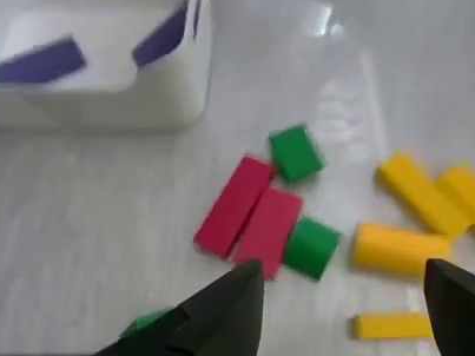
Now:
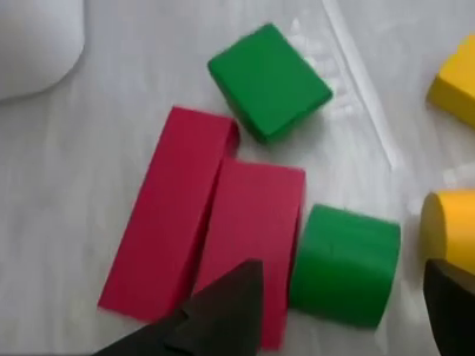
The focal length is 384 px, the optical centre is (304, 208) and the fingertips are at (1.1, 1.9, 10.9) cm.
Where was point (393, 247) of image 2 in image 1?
[334, 242]
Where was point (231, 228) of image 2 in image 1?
[262, 218]
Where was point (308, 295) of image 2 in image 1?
[291, 257]
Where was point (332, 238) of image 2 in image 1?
[309, 233]
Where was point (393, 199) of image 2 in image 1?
[343, 220]
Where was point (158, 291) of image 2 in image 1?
[223, 240]
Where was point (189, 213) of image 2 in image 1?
[243, 208]
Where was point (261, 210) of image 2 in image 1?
[278, 213]
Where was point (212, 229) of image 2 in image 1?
[253, 218]
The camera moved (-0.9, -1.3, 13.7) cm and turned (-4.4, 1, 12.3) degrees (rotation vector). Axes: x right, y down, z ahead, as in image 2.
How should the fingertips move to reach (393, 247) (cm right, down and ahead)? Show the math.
Same point in image 1: (334, 242)
Lens distortion: small
Corrected for the turn = (334, 242) rotated by (4.4, -1, -12.3) degrees = (331, 206)
Parallax in x = 331 − 393 = -62 px
Pixels from centre = 331 − 304 = 27 px
Depth = (focal length × move right − pixels from centre × move ahead) ÷ parallax = (384 × (-0.9) − 27 × 13.7) ÷ (-62) = (-345.6 − 369.9) ÷ (-62) = -715.5 ÷ (-62) = 11.5 cm
Right of the camera = (x − centre x) × depth ÷ focal length = (393 − 304) × 11.5 ÷ 384 = 2.7 cm
Down from the camera = (y − centre y) × depth ÷ focal length = (247 − 208) × 11.5 ÷ 384 = 1.2 cm
From the fingertips = (right, down, depth) − fingertips = (2.7, 1.2, 11.5) − (1.1, 1.9, 10.9) = (1.6, -0.7, 0.6) cm
Between the fingers? maybe
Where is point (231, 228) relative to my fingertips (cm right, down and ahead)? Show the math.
Same point in image 1: (262, 218)
Lens distortion: small
Corrected for the turn = (262, 218) rotated by (4.4, -1, -12.3) degrees = (255, 198)
Parallax in y = 198 − 228 = -30 px
Pixels from centre = 198 − 208 = -10 px
Depth = (focal length × move down − pixels from centre × move ahead) ÷ parallax = (384 × (-1.3) − (-10) × 13.7) ÷ (-30) = (-499.2 − (-137)) ÷ (-30) = -362.2 ÷ (-30) = 12.1 cm
Right of the camera = (x − centre x) × depth ÷ focal length = (231 − 304) × 12.1 ÷ 384 = -2.3 cm
Down from the camera = (y − centre y) × depth ÷ focal length = (228 − 208) × 12.1 ÷ 384 = 0.6 cm
From the fingertips = (right, down, depth) − fingertips = (-2.3, 0.6, 12.1) − (1.1, 1.9, 10.9) = (-3.4, -1.3, 1.2) cm
Between the fingers? no
